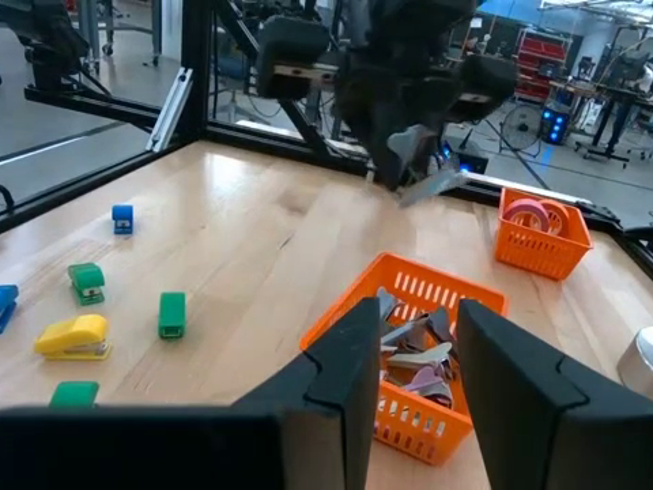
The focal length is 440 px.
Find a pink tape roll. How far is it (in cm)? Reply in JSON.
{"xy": [524, 211], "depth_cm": 58.6}
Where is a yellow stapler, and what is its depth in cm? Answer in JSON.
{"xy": [71, 340], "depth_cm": 27.0}
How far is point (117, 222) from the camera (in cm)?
41.4
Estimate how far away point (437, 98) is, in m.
0.297
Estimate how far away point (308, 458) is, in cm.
4.2
